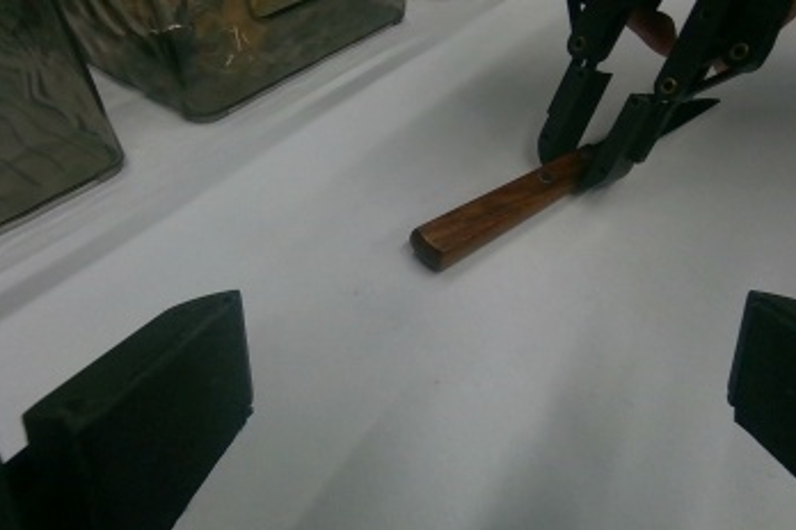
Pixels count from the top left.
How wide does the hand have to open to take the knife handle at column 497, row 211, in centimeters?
1.6 centimeters
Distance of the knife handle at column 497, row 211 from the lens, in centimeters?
18.4 centimeters
